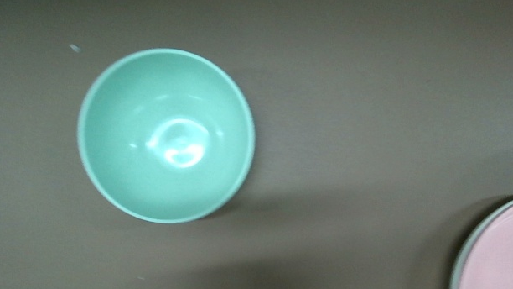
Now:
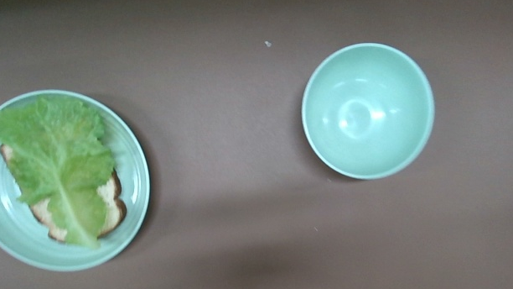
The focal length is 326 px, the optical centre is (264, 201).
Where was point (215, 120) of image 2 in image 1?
[9, 141]
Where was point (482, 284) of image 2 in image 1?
out of view
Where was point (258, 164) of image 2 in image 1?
[65, 196]
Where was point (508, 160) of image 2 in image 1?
[380, 199]
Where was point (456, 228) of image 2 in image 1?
[317, 282]
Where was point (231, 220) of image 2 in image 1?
[32, 265]
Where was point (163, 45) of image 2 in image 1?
out of view
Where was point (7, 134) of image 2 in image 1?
out of view
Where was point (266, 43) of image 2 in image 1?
[73, 47]
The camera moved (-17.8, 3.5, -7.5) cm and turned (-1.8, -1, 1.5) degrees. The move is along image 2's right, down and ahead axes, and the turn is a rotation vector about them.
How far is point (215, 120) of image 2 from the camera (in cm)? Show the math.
In image 1: (9, 141)
Lens distortion: small
With the camera's turn undone = (9, 141) rotated by (1.8, 1, -1.5) degrees = (15, 138)
Shift in x = 15 − 215 = -200 px
Pixels from centre = 15 − 264 = -249 px
Depth = (focal length × move right − pixels from centre × move ahead) / shift = (326 × (-17.8) − (-249) × (-7.5)) / (-200) = (-5802.8 − 1867.5) / (-200) = -7670.3 / (-200) = 38.4 cm
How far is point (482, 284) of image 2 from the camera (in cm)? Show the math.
In image 1: out of view, so can't triangulate
Depth by eye ≈ 41.0 cm
